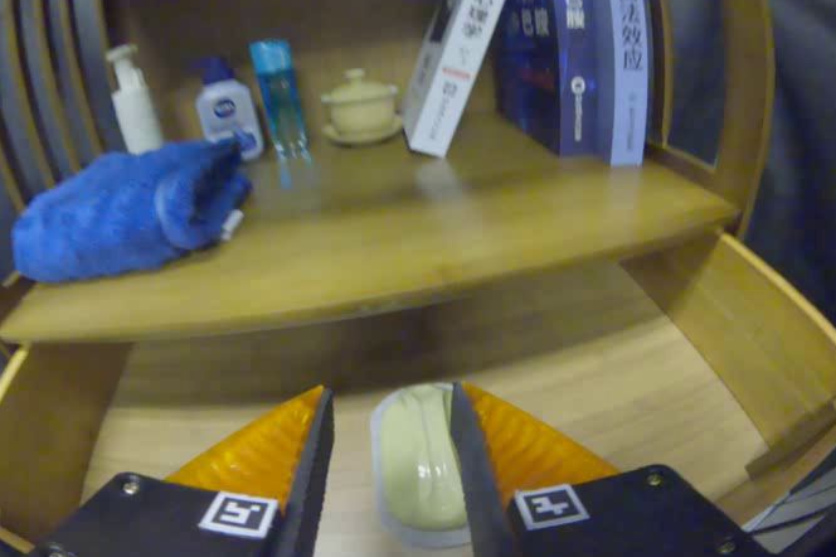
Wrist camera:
[request] Guess how far the countertop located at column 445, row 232 is from the lens. Use a full sentence.
[reply] From the viewpoint of this photo, the countertop is 236 mm away.
[request] Which is nearer to the camera, would you say: the blue cap or the rolled blue towel? Use a full sentence.
[reply] Between the blue cap and the rolled blue towel, the one that comes first in depth is the rolled blue towel.
[request] Let me know the depth of the white pump bottle. Use a full sentence.
[reply] The depth at the white pump bottle is 346 mm.
[request] The lidded cream cup less wide than 90 mm?
[reply] yes
[request] What's the camera's distance to the lidded cream cup? Use a full sentence.
[reply] Measured from the camera, the lidded cream cup is 372 mm away.
